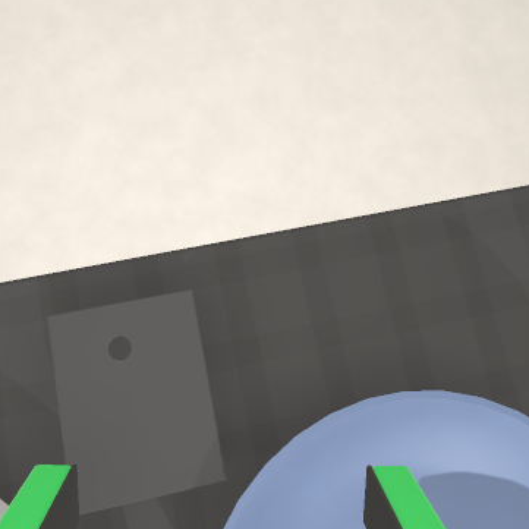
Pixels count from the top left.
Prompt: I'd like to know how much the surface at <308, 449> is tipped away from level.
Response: approximately 51°

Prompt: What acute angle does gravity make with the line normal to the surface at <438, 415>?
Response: approximately 49°

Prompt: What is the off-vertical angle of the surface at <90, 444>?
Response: approximately 90°

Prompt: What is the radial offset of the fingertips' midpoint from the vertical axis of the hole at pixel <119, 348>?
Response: approximately 6.3 centimeters

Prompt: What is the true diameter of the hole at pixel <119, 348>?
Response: approximately 1.0 centimeters

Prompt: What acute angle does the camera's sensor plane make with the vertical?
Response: approximately 78°

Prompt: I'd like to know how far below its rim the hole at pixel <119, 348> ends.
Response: approximately 0.4 centimeters

